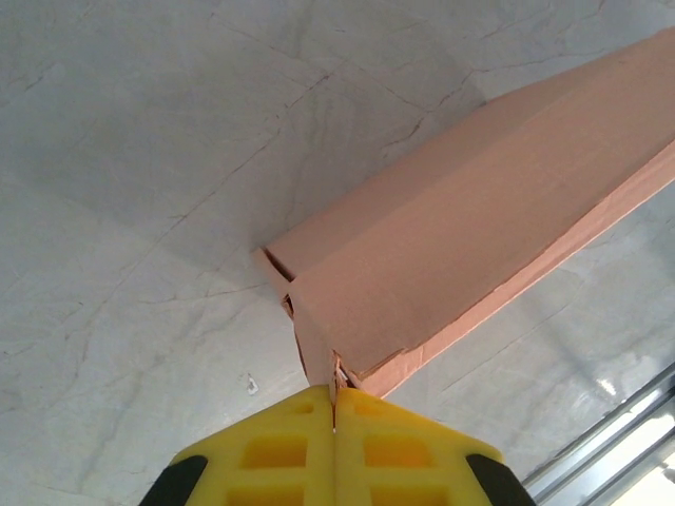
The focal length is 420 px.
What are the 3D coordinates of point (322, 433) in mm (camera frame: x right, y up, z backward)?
(-2, -30, -69)

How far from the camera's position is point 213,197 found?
19.6cm

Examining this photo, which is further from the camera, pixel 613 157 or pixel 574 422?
pixel 574 422

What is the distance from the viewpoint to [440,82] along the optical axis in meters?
0.218

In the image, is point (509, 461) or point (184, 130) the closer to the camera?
point (184, 130)

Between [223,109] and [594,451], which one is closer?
[223,109]

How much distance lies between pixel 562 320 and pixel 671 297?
0.092 metres

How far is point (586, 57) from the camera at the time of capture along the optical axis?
0.240 metres

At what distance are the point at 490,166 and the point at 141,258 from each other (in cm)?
15.5

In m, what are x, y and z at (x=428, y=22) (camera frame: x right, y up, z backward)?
(0.050, 0.120, -0.212)

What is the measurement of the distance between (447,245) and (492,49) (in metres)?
0.175

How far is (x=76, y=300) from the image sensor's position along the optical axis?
186 millimetres

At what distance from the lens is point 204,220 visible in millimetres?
196

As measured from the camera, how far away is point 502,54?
226 mm

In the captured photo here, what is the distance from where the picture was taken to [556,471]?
10.92 inches

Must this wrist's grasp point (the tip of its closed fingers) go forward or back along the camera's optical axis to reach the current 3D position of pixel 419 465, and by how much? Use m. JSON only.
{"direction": "back", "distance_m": 0.023}

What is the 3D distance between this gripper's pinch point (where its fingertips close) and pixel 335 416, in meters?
0.018

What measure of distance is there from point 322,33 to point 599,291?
0.232 m

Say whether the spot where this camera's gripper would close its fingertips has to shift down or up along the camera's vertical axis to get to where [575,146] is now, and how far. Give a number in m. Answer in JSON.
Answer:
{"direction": "up", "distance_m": 0.064}

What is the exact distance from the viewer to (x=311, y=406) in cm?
8.1

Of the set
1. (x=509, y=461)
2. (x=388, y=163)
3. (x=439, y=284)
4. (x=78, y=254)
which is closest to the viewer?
(x=439, y=284)

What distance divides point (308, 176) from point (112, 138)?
0.090m

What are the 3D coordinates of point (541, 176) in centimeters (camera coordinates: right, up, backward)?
(5.4, 2.0, -10.6)

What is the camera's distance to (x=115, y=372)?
0.640ft

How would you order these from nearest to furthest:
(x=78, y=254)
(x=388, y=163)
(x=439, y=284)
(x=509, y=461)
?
(x=439, y=284)
(x=78, y=254)
(x=388, y=163)
(x=509, y=461)

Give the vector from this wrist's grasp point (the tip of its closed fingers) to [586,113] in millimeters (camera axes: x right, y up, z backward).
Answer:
(71, 75, -22)

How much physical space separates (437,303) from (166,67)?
0.538 feet
